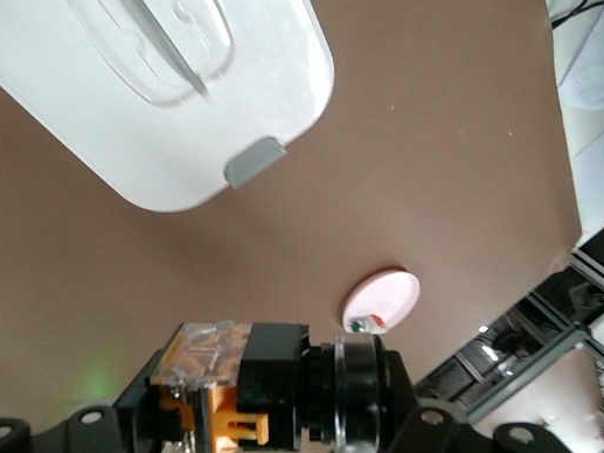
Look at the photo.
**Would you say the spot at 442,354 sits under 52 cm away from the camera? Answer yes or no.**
No.

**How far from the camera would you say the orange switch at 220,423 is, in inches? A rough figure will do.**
5 in.

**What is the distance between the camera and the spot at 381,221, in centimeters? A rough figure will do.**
81 cm.

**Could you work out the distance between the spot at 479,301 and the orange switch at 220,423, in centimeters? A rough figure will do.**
114 cm.

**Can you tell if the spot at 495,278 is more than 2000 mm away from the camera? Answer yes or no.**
No.

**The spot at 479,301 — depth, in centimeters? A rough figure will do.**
115 cm.

